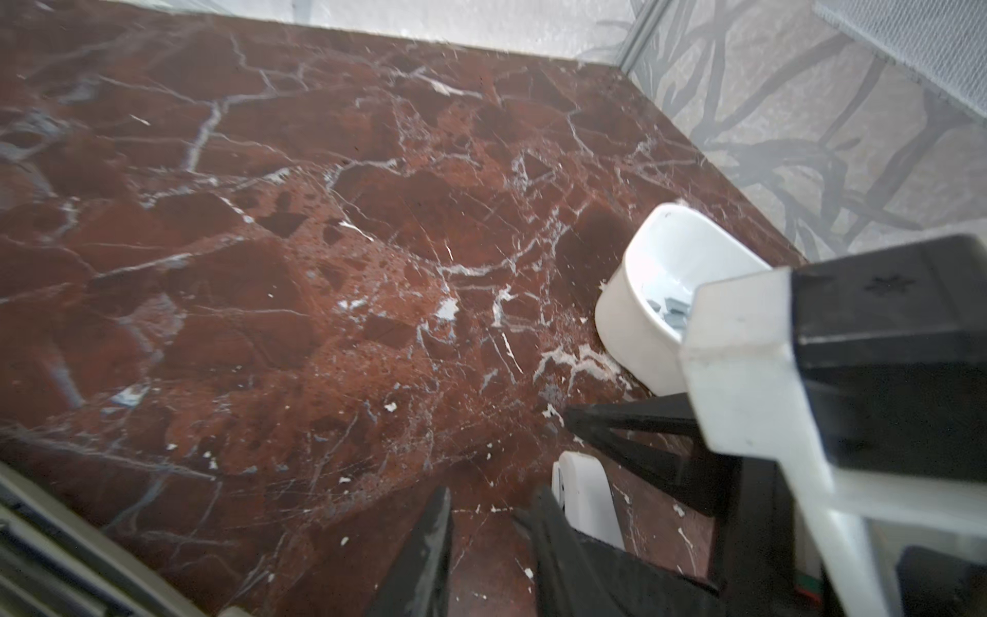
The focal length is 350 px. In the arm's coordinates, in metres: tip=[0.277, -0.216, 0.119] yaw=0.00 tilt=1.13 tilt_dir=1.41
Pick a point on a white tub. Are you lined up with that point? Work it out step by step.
White tub: pixel (680, 253)
Spot straight below the gripper: (418, 543)
Error right in the image ≈ 0.223 m
Error up in the image ≈ 0.228 m
Image right, in the arm's axes = (cos(yaw), sin(yaw)) = (cos(0.00), sin(0.00)) = (1.000, 0.000)
Image up, in the arm's axes = (-sin(yaw), cos(yaw)) = (0.000, 1.000)
Move = error right × image right + error up × image up = 0.223 × (1.000, 0.000) + 0.228 × (0.000, 1.000) = (0.223, 0.228) m
Target = tip + move = (0.277, -0.216) + (0.223, 0.228) = (0.500, 0.012) m
Length of the move = √(0.223² + 0.228²) = 0.319 m
Lined up (within 0.02 m)? 0.319 ≥ 0.02, so no
